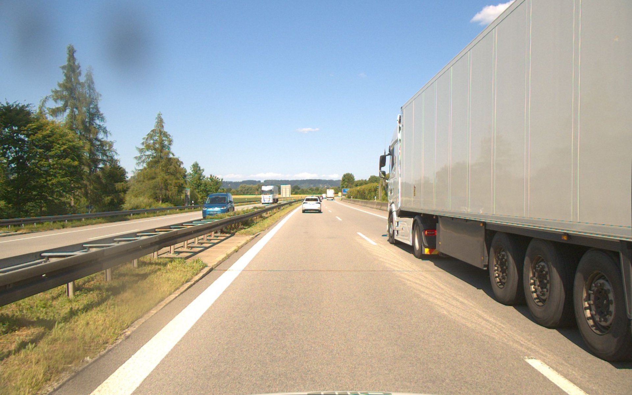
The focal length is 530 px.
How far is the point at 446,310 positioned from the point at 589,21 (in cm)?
377

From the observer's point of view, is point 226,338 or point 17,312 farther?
point 17,312

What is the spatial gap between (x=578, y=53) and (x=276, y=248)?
35.2 ft

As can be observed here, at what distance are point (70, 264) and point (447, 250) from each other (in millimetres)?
7964

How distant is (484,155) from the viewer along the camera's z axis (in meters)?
8.30

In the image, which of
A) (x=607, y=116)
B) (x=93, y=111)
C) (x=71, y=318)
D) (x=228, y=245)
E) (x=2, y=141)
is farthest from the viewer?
(x=93, y=111)

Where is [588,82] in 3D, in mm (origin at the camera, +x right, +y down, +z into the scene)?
(2656, -1060, 5276)

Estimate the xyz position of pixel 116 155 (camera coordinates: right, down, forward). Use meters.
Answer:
(-18.82, -3.42, 48.81)

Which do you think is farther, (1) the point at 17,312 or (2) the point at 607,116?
(1) the point at 17,312

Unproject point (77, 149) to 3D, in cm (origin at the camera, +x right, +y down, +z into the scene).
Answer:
(-1659, -289, 3619)

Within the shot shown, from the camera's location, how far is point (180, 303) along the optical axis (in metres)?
7.35

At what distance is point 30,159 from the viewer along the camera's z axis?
33.7 m

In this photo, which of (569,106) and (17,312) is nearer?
(569,106)

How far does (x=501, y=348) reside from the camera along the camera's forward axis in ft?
17.7

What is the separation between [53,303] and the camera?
6731 millimetres

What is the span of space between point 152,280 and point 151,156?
63798 millimetres

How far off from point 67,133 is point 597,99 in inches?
1467

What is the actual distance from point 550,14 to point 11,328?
22.3 feet

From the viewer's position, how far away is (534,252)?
6718 millimetres

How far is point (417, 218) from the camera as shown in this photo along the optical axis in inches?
542

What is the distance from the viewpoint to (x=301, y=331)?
598cm

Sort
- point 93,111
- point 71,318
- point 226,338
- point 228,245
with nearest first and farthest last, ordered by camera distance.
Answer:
point 226,338 < point 71,318 < point 228,245 < point 93,111

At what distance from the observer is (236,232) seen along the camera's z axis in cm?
1954
